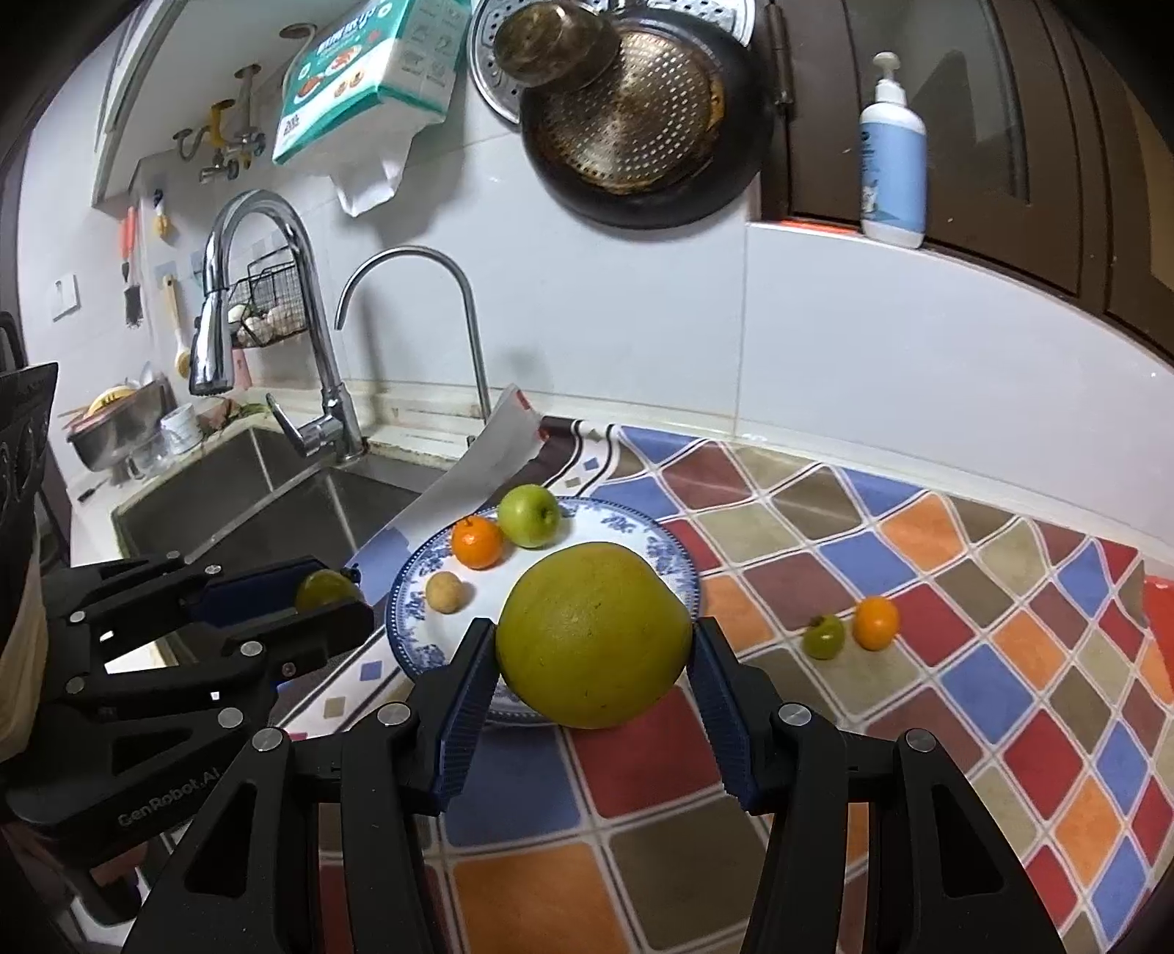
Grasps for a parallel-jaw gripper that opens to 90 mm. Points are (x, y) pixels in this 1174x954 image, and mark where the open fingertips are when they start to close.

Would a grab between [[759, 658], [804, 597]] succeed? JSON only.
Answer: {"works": false, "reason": "misses"}

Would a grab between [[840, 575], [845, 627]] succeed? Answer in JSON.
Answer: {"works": false, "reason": "misses"}

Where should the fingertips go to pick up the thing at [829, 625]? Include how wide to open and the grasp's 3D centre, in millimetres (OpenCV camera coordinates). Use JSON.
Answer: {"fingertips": [[812, 614], [819, 679]], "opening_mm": 54, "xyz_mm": [142, 89, 255]}

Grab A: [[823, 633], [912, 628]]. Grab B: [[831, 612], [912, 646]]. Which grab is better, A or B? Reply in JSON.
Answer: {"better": "B", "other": "blocked"}

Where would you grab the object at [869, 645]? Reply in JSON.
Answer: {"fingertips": [[837, 613], [904, 650]]}

